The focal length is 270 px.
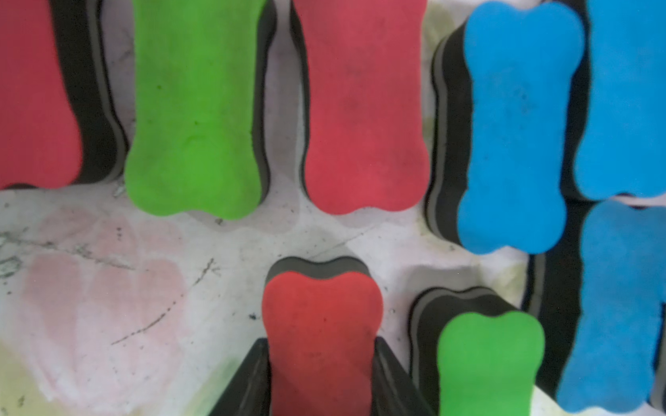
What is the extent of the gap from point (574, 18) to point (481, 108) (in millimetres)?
38

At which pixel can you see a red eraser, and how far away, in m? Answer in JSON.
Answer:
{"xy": [320, 321], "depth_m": 0.082}

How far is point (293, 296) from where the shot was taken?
0.265 feet

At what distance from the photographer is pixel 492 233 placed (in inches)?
3.48

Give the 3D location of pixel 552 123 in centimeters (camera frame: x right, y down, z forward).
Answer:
(6.7, -2.4, 8.5)

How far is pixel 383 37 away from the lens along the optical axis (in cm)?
7.5

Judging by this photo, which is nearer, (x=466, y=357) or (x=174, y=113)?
(x=174, y=113)

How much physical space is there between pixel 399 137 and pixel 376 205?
0.02 metres

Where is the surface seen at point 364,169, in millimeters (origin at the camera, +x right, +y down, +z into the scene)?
(9, -11, 79)

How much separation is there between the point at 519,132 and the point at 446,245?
0.144 ft

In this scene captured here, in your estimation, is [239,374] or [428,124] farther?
[428,124]

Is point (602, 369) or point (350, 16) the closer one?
point (350, 16)

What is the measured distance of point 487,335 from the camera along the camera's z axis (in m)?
0.09

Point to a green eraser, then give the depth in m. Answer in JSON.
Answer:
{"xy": [488, 374], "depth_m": 0.096}

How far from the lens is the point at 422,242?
106 mm

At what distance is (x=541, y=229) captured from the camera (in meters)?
0.09

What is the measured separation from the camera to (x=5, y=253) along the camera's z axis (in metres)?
0.09

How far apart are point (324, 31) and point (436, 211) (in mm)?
65

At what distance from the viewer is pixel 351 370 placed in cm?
8.5
